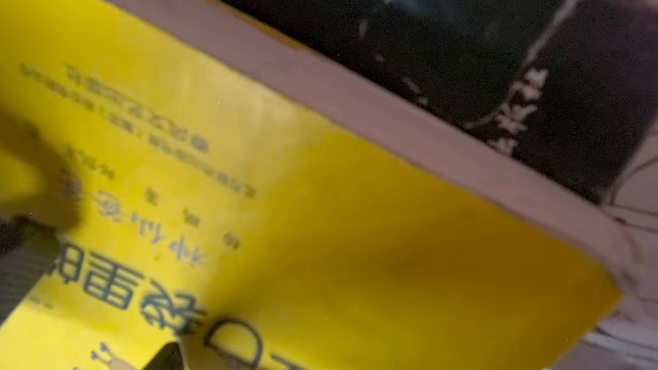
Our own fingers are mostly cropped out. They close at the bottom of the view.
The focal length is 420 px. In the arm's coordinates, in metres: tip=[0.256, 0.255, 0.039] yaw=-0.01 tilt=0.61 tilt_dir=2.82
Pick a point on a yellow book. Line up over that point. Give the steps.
Yellow book: pixel (368, 272)
Going straight down, the gripper lands at: (322, 367)
Error right in the image: about 0.016 m
Error up in the image: about 0.034 m
Image right, in the arm's axes = (cos(yaw), sin(yaw)) = (cos(-0.01), sin(-0.01)) = (1.000, -0.010)
Image up, in the arm's axes = (-sin(yaw), cos(yaw)) = (0.010, 1.000)
Move = error right * image right + error up * image up = 0.016 * (1.000, -0.010) + 0.034 * (0.010, 1.000) = (0.016, 0.034) m
New position = tip + move = (0.256, 0.255) + (0.016, 0.034) = (0.272, 0.289) m
Distance to move = sqrt(0.016^2 + 0.034^2) = 0.038 m
Lined up to begin with (within 0.02 m)? 0.038 >= 0.02, so no
